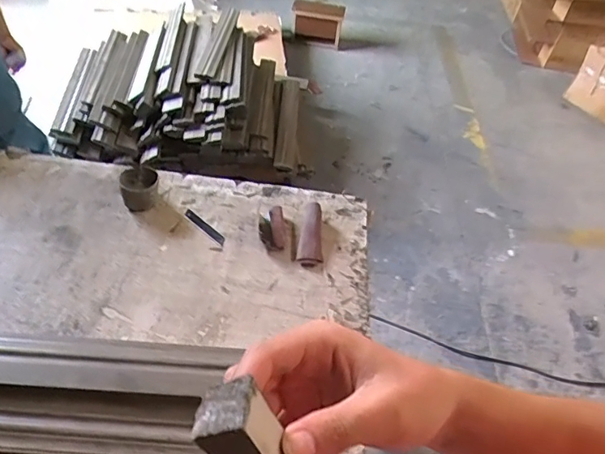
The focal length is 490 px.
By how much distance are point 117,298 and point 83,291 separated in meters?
0.056

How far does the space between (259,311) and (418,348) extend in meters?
1.128

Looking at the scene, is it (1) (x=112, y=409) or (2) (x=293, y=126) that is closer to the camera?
(1) (x=112, y=409)

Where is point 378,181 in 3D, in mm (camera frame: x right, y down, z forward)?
(348, -211, 2244)

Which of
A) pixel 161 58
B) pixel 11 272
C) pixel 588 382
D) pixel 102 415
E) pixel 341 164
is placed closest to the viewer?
pixel 102 415

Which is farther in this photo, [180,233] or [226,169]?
[226,169]

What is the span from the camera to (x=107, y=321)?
0.730m

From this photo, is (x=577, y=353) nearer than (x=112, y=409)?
No

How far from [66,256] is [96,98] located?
1402 mm

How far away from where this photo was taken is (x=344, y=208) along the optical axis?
933 millimetres

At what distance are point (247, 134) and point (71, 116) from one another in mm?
694

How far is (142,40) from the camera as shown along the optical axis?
7.655 ft

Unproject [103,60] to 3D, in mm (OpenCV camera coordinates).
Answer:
(-913, -764, 2238)

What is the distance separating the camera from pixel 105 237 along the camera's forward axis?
84.3 cm

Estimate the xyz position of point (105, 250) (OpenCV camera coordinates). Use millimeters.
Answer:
(-332, 40, 822)

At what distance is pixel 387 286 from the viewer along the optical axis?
6.163 ft

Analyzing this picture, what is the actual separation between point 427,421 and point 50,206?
32.04 inches

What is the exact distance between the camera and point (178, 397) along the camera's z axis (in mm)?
621

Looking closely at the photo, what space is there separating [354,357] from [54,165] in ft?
2.835

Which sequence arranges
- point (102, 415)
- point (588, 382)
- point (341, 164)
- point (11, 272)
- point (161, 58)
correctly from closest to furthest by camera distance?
point (102, 415) → point (11, 272) → point (588, 382) → point (161, 58) → point (341, 164)

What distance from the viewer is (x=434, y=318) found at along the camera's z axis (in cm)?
180.6

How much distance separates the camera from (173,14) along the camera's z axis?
8.082 feet

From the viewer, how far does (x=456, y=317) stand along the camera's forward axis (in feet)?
6.005
